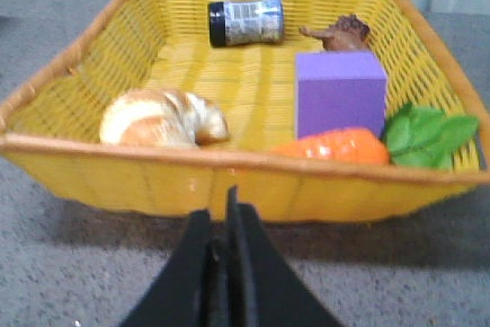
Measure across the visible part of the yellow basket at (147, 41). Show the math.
Actual size ≈ 29.2 cm
Edge pixels: (16, 91), (483, 105)
Size in the image = √((483 - 16)² + (105 - 91)²) = 467 px
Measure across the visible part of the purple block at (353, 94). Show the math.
Actual size ≈ 5.9 cm
Edge pixels: (296, 94), (385, 94)
Size in the image = 385 - 296 = 89 px
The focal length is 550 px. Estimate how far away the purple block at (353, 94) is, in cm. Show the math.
Depth = focal length · actual size / size in the image = 550 · 5.9 / 89 = 36.5 cm
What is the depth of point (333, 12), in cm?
61.5
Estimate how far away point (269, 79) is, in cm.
52.8
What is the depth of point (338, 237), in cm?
34.0
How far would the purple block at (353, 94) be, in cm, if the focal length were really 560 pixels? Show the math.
Depth = focal length · actual size / size in the image = 560 · 5.9 / 89 = 37.1 cm
